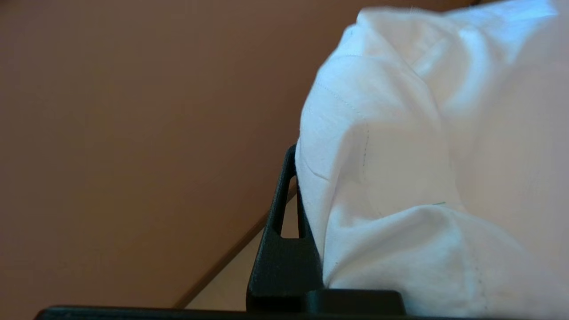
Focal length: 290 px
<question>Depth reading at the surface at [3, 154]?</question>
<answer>17.6 inches</answer>
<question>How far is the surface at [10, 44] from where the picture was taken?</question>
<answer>16.0 inches</answer>
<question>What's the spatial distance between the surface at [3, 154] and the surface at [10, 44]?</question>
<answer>6.5 inches</answer>
